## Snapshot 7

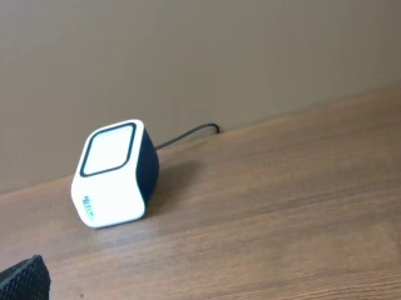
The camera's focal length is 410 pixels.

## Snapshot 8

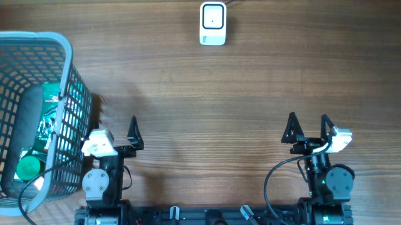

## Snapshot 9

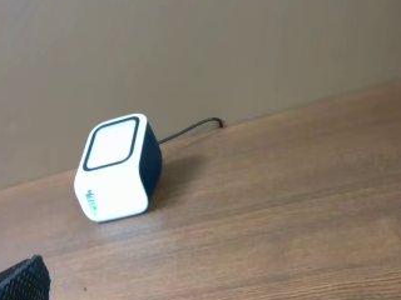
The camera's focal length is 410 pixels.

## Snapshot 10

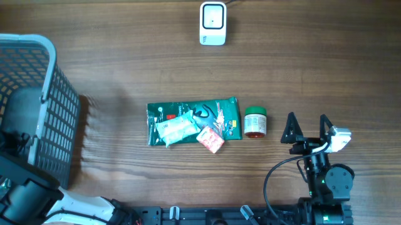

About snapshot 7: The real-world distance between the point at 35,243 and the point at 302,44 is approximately 45.5 centimetres.
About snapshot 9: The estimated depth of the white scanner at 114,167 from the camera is 50.5 centimetres.
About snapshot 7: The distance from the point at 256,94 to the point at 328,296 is 36.8 centimetres.
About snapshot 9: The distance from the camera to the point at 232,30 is 57.4 centimetres.
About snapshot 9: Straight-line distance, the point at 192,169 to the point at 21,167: 35.1 centimetres.
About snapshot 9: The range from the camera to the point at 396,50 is 55.2 centimetres.
